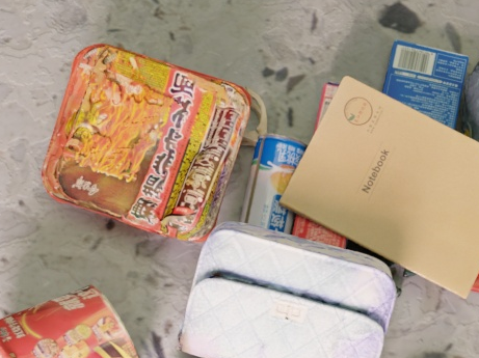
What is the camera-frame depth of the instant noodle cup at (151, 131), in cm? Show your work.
Opposite edges: (57, 115), (233, 169)
True size across the line of sight ≈ 18.5 cm
Size in the image = √((233 − 57)² + (169 − 115)²) = 184 px
Focal length ≈ 950 px
Distance from the camera = focal length × true size ÷ size in the image = 950 × 18.5 ÷ 184 = 95.5 cm
